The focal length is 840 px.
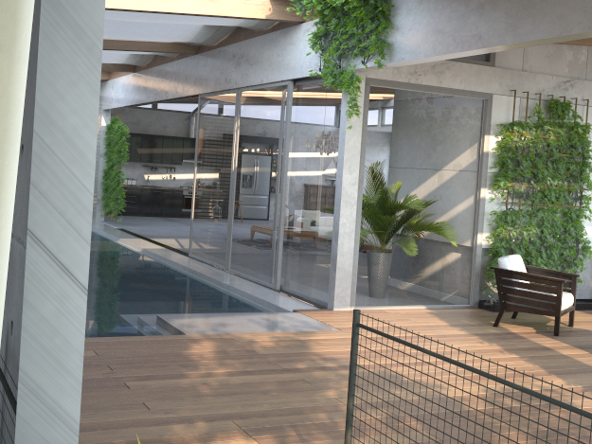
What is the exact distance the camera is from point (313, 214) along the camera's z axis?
1023cm

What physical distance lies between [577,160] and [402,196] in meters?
2.72

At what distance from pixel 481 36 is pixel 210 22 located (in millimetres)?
4904

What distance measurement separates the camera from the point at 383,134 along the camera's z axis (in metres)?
9.65

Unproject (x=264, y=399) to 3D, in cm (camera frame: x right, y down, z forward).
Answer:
(-21, 119, 568)

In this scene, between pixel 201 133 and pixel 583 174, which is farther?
pixel 201 133

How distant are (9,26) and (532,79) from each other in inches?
375

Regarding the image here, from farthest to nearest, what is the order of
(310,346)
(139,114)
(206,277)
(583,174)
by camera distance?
1. (139,114)
2. (206,277)
3. (583,174)
4. (310,346)

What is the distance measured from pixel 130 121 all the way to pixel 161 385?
18.6 metres

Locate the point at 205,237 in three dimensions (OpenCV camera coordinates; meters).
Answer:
(-1.46, 0.24, 13.54)

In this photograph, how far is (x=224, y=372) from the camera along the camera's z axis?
6363 mm

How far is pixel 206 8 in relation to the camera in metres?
9.90

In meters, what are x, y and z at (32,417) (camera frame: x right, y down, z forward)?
(-0.58, 0.43, 1.88)

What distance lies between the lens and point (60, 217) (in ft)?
6.13

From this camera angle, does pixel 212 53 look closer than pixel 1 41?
No

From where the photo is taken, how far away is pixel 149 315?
29.4ft

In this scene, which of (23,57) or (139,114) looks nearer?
(23,57)

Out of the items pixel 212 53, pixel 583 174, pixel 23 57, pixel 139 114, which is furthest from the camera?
pixel 139 114

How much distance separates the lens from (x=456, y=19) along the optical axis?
297 inches

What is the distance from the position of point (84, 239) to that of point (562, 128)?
31.3 ft

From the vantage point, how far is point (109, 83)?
66.0ft

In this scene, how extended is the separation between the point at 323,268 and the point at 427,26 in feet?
10.8

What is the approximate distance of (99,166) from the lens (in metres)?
20.8
